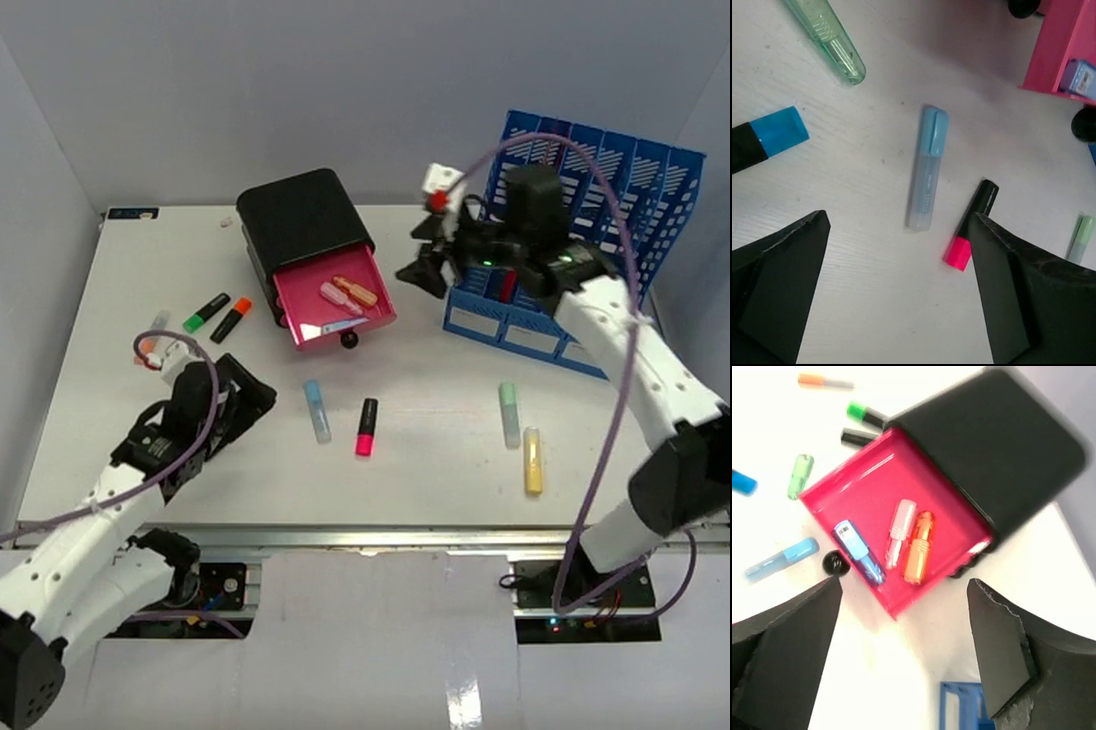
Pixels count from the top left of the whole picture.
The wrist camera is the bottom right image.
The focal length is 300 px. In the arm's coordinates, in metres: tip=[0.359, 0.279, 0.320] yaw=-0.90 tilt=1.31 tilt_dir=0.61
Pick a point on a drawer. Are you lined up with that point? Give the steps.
Drawer: pixel (872, 487)
Going straight down, the gripper lands at: (863, 648)
Gap right in the picture ≈ -0.012 m, after correcting for the viewing angle (in raw pixels, the point is right of the landing spot)
Gap up in the picture ≈ 0.182 m
Picture right, in the arm's axes = (cos(yaw), sin(yaw)) = (cos(-0.90), sin(-0.90)) = (0.622, -0.783)
Picture up, in the arm's axes = (-sin(yaw), cos(yaw)) = (0.783, 0.622)
Move = gap right × picture right + gap up × picture up = -0.012 × (0.622, -0.783) + 0.182 × (0.783, 0.622) = (0.135, 0.123) m
Goal = tip + move = (0.359, 0.279) + (0.135, 0.123) = (0.494, 0.402) m
Length of the move = √(0.135² + 0.123²) = 0.183 m
Lined up (within 0.02 m)? 0.183 ≥ 0.02, so no
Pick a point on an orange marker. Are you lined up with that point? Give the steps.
Orange marker: pixel (917, 548)
Going straight down, the gripper lands at: (863, 648)
Gap right in the picture ≈ 0.047 m
Gap up in the picture ≈ 0.101 m
Picture right, in the arm's axes = (cos(yaw), sin(yaw)) = (cos(-0.90), sin(-0.90)) = (0.622, -0.783)
Picture up, in the arm's axes = (-sin(yaw), cos(yaw)) = (0.783, 0.622)
Move = gap right × picture right + gap up × picture up = 0.047 × (0.622, -0.783) + 0.101 × (0.783, 0.622) = (0.108, 0.026) m
Goal = tip + move = (0.359, 0.279) + (0.108, 0.026) = (0.467, 0.305) m
Length of the move = √(0.108² + 0.026²) = 0.111 m
Lined up (within 0.02 m)? 0.111 ≥ 0.02, so no
